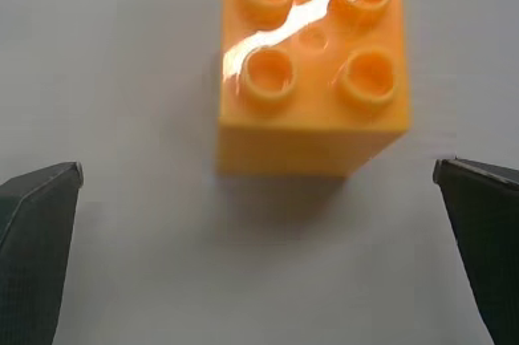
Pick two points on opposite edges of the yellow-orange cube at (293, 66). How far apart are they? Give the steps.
Actual size ~ 3.1 cm
Edges: (221, 65), (406, 70)
Size in pixels = sqrt((406 - 221)**2 + (70 - 65)**2) = 185 px
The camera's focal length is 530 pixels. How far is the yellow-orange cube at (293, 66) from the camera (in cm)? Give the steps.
Distance = focal length * actual size / size in pixels = 530 * 3.1 / 185 = 8.9 cm
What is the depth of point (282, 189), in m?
0.113
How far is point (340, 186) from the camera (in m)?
0.110
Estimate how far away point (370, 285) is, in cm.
10.1
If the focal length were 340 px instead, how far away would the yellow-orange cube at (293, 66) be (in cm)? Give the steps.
Distance = focal length * actual size / size in pixels = 340 * 3.1 / 185 = 5.7 cm
